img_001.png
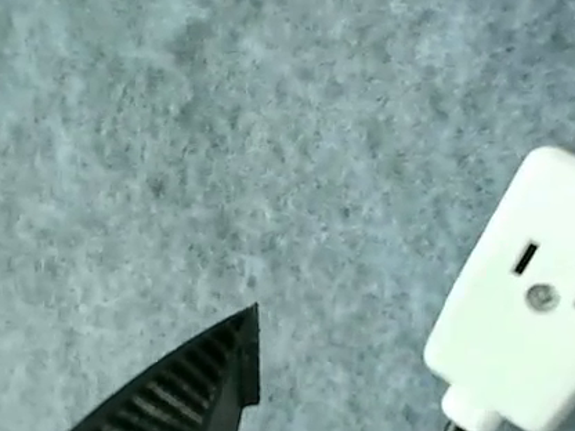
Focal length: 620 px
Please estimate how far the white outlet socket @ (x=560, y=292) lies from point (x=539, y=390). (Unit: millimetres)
About 19 millimeters.

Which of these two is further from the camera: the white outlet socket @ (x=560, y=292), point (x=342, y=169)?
Point (x=342, y=169).

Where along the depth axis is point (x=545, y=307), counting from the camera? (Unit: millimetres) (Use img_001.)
About 112 millimeters.

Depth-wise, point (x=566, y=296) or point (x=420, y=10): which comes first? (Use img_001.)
Point (x=566, y=296).

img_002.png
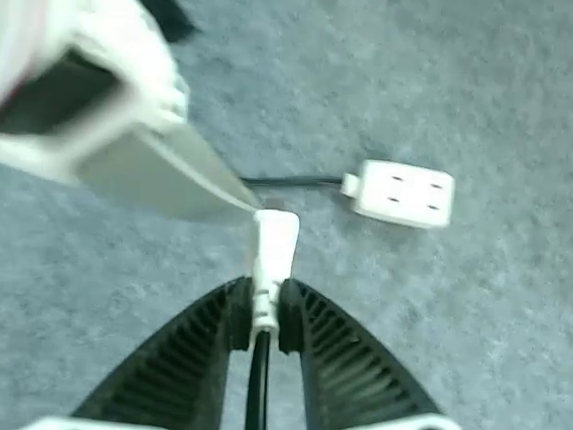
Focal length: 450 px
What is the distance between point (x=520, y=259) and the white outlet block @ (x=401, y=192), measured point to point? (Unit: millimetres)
About 86 millimeters.

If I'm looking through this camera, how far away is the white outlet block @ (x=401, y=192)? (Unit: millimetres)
About 236 millimeters.

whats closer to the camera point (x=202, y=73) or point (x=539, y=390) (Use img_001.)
Point (x=539, y=390).

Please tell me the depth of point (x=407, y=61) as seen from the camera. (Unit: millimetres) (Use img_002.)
About 266 millimeters.

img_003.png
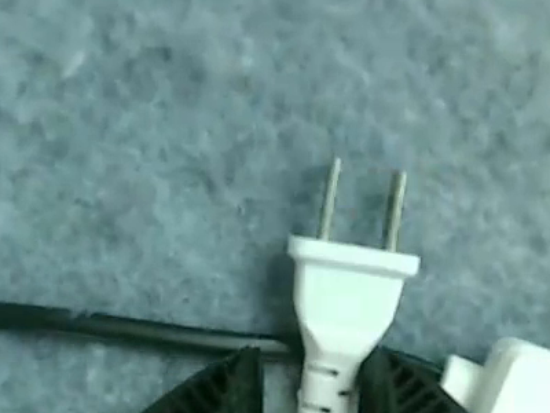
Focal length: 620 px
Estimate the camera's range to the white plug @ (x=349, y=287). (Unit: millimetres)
About 106 millimeters.

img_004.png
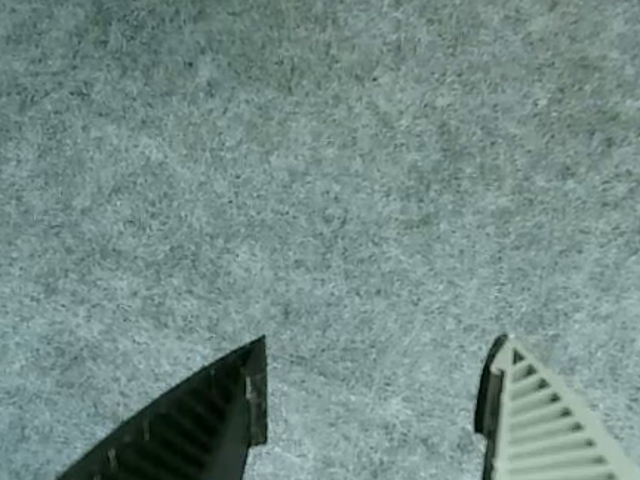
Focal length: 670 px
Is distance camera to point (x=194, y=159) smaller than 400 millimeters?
Yep.

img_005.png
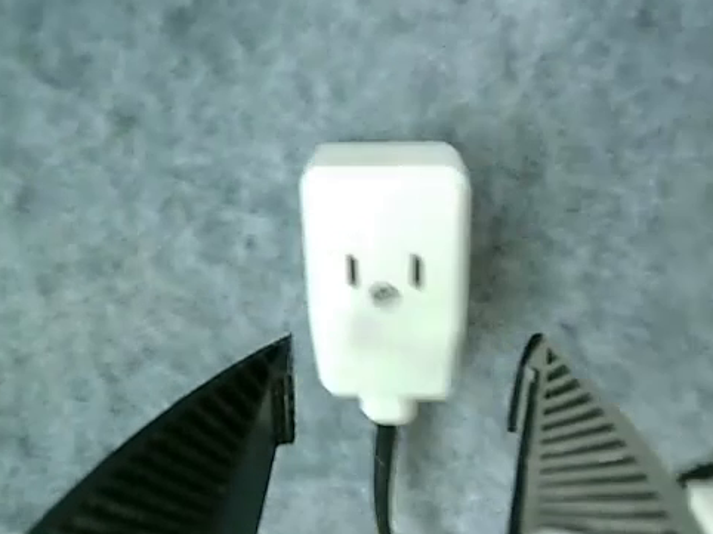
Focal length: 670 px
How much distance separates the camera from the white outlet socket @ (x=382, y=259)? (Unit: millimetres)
About 120 millimeters.

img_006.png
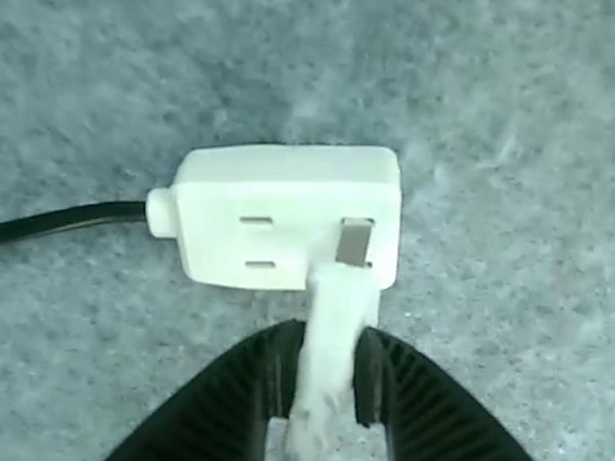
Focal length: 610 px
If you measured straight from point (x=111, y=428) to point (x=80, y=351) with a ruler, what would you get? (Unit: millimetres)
About 30 millimeters.

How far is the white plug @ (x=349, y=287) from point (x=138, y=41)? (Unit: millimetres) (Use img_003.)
About 60 millimeters.

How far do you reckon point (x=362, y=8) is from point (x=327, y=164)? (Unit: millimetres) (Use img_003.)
About 30 millimeters.

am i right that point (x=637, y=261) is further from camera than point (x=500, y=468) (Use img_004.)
Yep.

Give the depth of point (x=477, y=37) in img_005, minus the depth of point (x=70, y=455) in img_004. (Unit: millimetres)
-89 millimeters.

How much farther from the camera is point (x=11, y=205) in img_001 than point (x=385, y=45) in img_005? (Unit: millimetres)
65 millimeters.

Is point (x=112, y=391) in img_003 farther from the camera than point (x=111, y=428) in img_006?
Nope.

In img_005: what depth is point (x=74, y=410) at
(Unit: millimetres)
About 159 millimeters.

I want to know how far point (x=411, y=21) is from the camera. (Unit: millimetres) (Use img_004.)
About 200 millimeters.

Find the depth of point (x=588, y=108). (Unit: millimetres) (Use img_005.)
About 132 millimeters.

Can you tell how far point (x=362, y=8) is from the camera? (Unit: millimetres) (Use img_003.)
About 121 millimeters.

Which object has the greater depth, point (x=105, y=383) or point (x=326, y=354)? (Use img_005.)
Point (x=105, y=383).

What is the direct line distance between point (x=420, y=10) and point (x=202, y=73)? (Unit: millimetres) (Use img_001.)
About 55 millimeters.

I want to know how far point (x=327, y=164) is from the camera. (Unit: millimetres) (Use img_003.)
About 120 millimeters.

